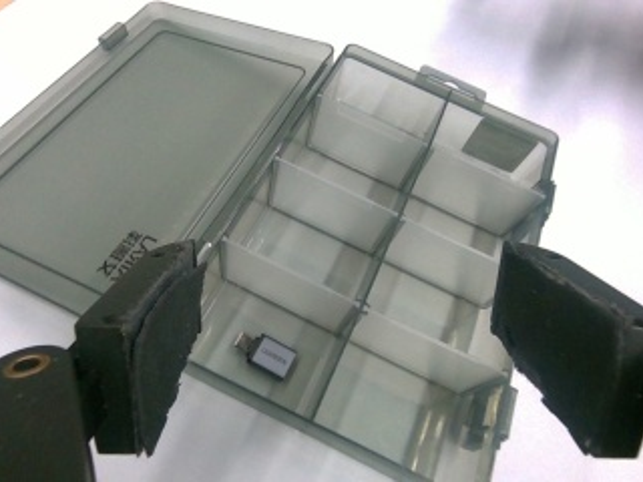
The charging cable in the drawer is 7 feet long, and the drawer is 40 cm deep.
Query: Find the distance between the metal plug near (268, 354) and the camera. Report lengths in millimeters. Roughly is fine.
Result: I'd estimate 188 millimetres.
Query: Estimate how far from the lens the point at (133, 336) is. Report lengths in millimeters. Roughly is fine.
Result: I'd say 67 millimetres.
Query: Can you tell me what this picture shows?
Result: Two dark gripper fingers reach over an open, see-through grey plastic organizer box with eight compartments, one of which holds a small USB adapter, on a white surface.
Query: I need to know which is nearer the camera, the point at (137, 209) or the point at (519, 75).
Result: The point at (137, 209).
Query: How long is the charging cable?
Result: 7 feet
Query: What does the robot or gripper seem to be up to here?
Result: Picking or placing a small item
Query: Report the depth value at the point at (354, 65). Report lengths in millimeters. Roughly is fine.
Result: It's roughly 249 millimetres from the lens.
